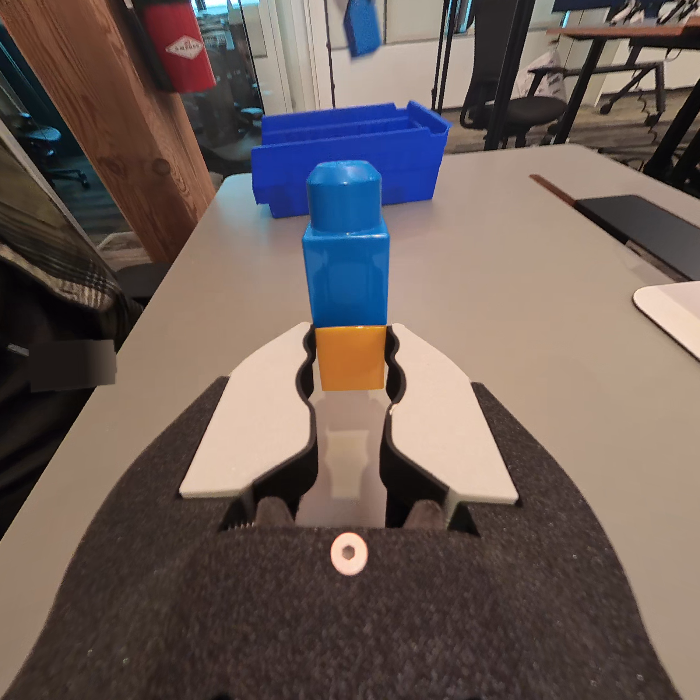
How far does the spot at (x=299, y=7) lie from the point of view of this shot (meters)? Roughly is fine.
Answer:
3.34
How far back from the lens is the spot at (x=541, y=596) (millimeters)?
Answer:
45
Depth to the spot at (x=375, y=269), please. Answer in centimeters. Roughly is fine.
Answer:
11
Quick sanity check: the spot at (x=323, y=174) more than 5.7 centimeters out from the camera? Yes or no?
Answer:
yes
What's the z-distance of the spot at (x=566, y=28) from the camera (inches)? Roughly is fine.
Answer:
79
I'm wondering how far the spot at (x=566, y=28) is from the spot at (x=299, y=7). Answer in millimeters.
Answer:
2978
